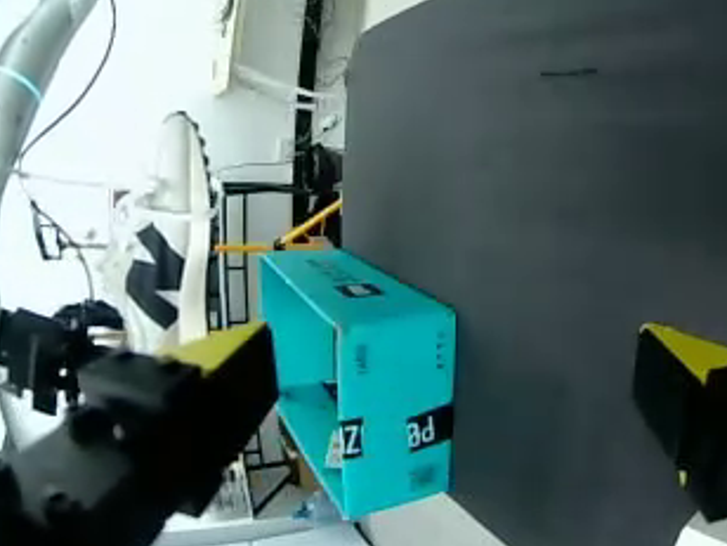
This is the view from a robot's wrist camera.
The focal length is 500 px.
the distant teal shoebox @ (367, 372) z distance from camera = 57 cm.
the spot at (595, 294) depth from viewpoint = 41 cm.
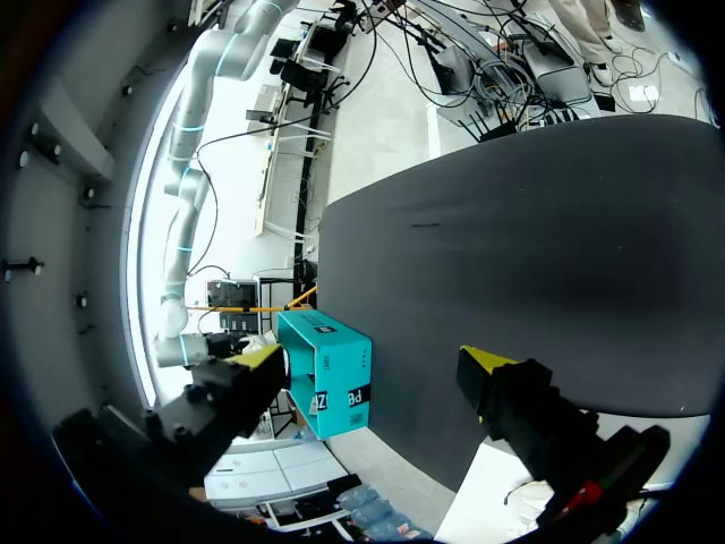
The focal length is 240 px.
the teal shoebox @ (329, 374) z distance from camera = 52 cm.
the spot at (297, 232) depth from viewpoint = 315 cm.
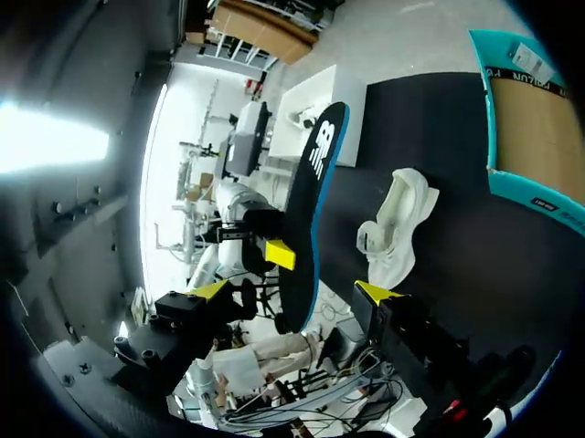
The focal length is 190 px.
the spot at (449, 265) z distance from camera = 30 cm.
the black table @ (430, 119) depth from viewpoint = 34 cm.
